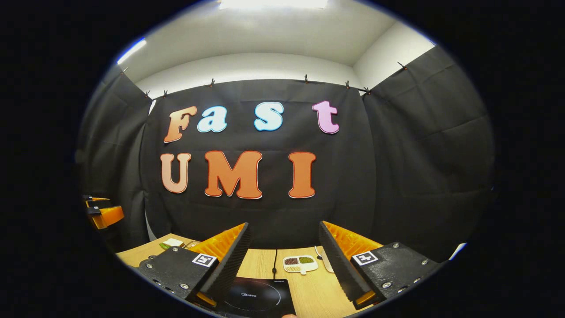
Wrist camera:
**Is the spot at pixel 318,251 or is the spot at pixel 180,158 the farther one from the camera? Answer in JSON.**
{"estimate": "spot at pixel 180,158"}

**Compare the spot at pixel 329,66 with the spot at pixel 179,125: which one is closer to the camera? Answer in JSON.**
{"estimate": "spot at pixel 179,125"}

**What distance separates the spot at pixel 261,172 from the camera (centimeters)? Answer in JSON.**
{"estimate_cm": 84.5}

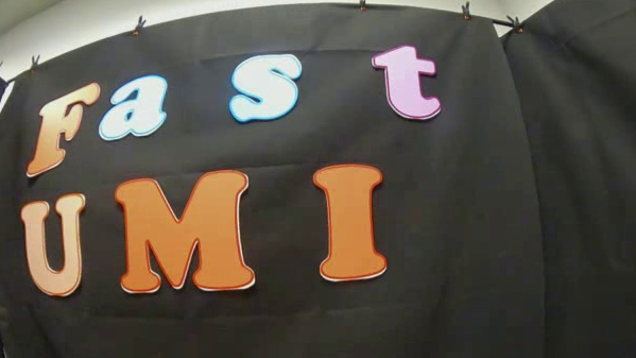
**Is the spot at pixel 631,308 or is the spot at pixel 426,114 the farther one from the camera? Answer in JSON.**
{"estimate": "spot at pixel 426,114"}

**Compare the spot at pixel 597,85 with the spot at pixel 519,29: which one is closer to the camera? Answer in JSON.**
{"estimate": "spot at pixel 597,85"}

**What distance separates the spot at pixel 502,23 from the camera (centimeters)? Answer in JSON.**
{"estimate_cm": 108.8}

